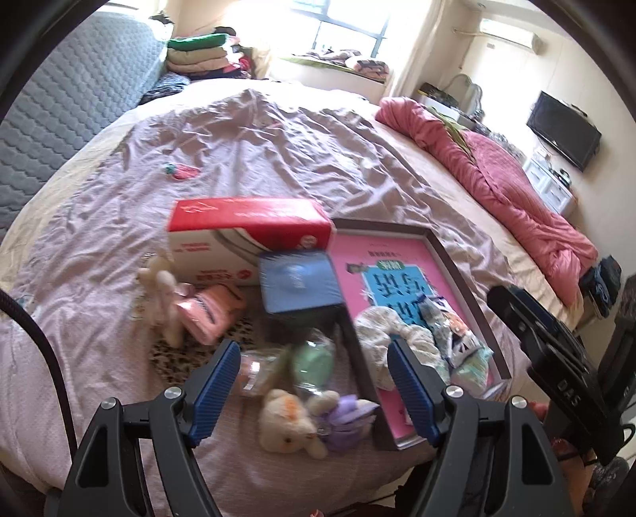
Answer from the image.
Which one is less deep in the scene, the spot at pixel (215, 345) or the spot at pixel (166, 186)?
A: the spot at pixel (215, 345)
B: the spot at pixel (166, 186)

A

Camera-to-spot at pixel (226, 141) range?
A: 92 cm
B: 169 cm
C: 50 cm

C

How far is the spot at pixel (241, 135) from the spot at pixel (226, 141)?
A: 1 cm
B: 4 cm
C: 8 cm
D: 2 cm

B

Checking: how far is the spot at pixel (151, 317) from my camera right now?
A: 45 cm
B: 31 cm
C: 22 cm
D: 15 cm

C

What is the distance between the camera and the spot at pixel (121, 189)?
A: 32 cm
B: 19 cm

A

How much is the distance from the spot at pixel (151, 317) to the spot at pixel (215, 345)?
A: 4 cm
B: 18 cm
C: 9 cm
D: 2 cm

C

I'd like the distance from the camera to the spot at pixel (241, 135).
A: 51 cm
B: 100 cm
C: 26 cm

A

